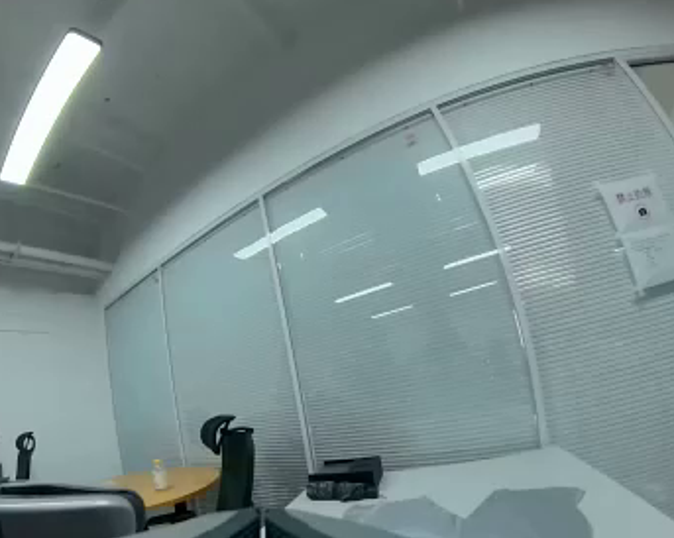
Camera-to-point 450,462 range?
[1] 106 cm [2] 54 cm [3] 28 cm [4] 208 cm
[1]
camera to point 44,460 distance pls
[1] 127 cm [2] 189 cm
[1]
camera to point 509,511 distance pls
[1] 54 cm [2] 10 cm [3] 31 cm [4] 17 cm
[1]
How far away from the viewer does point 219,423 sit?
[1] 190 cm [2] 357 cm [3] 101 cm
[3]
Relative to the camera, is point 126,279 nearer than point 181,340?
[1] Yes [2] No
[2]
